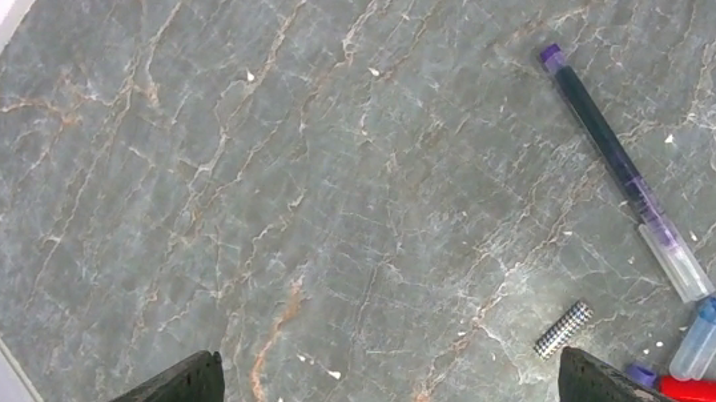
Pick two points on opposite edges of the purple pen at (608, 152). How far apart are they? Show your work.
Physical size ≈ 14.0 cm
Opposite edges: (543, 51), (701, 297)
Size in pixels = √((701 − 543)² + (297 − 51)²) = 292 px
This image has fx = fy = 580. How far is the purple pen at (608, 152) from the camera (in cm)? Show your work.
Depth = focal length × physical size / size in pixels = 580 × 14.0 / 292 = 27.8 cm
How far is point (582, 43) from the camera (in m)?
0.278
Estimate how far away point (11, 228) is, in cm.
42.9
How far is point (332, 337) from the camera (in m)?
0.353
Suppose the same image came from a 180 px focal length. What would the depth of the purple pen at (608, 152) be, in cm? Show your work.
Depth = focal length × physical size / size in pixels = 180 × 14.0 / 292 = 8.6 cm
